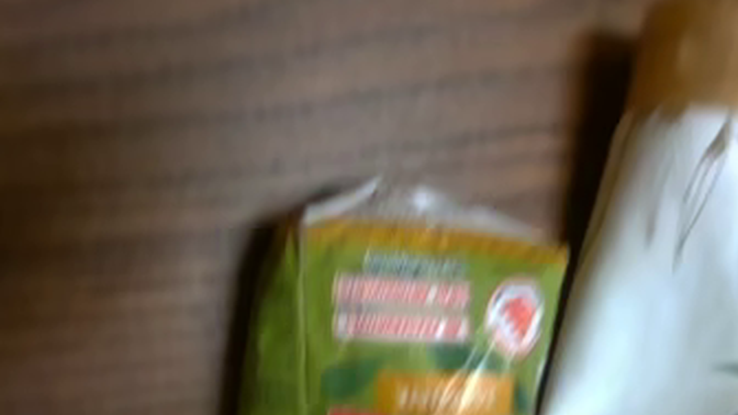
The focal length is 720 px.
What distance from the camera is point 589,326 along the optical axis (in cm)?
15.6

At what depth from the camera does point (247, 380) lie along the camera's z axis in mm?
146

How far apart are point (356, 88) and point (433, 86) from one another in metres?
0.019

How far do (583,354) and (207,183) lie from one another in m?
0.091

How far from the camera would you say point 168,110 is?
0.164 meters

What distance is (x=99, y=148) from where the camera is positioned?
16.0 centimetres

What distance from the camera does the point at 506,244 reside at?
135 mm

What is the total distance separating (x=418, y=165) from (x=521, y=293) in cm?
5.4

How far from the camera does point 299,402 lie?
134 mm

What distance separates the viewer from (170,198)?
0.163 m

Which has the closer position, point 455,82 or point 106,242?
point 106,242

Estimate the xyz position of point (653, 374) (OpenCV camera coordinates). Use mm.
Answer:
(63, 37, 148)

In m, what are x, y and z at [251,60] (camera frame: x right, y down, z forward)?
(-0.025, -0.032, 0.169)

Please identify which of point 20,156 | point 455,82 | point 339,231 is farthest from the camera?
point 455,82

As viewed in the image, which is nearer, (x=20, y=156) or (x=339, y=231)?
(x=339, y=231)

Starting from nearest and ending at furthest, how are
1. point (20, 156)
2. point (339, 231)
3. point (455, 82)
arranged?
point (339, 231)
point (20, 156)
point (455, 82)

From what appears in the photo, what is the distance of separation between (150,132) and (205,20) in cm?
2.7

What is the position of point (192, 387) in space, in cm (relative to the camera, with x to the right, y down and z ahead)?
(-3.8, 4.0, 16.2)

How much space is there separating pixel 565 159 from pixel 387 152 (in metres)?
0.049

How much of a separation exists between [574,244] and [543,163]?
0.023m

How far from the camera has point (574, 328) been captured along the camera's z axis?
0.158m

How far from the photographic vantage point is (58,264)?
157 mm

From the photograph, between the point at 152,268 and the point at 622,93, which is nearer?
the point at 152,268
